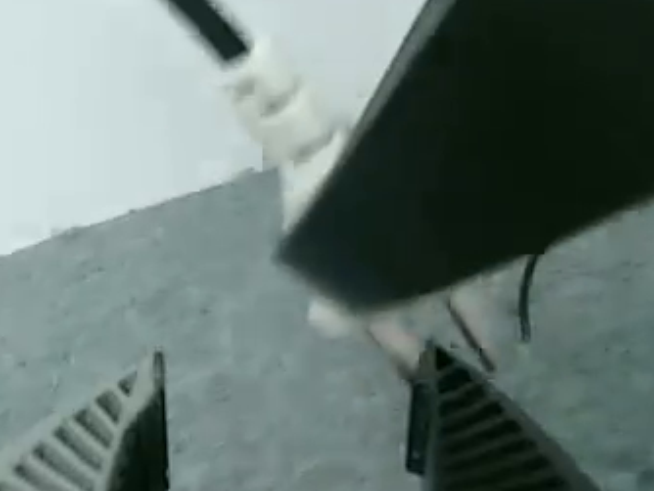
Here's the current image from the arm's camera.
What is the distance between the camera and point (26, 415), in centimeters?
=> 37
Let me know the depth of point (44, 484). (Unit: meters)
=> 0.09
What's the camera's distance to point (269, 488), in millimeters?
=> 332
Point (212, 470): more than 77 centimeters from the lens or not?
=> no
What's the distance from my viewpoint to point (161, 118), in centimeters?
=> 51
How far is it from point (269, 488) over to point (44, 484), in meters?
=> 0.25
